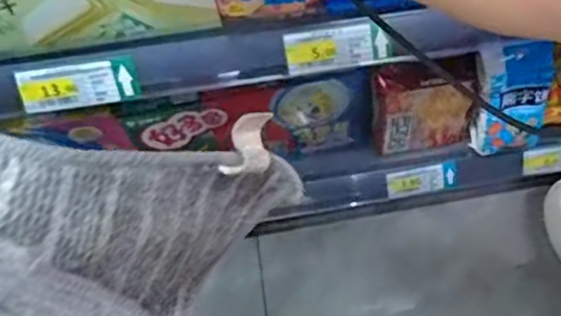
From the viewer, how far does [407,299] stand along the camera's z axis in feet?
2.636

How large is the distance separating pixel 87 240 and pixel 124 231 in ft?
0.033

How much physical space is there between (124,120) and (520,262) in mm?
532

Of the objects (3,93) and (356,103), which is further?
(356,103)

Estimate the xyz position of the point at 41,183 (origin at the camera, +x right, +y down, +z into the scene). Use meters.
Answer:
(-0.056, 0.006, 0.160)

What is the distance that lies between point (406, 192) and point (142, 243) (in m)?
0.626

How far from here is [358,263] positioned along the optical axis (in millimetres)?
834

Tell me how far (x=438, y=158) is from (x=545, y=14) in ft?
1.798

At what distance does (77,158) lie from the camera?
162mm

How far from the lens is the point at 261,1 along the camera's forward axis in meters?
0.516

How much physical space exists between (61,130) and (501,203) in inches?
21.85

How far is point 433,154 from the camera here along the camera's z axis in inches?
30.01

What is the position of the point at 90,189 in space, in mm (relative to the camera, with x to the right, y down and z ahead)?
(-47, 8, 166)

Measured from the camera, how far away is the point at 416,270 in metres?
0.821

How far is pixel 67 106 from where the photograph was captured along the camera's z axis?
56.2cm

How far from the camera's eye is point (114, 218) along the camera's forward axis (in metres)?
0.172

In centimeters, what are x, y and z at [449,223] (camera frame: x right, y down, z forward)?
(24.0, 9.3, 83.4)

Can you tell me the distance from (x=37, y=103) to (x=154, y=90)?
0.303 feet

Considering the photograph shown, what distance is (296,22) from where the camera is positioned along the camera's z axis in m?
0.533
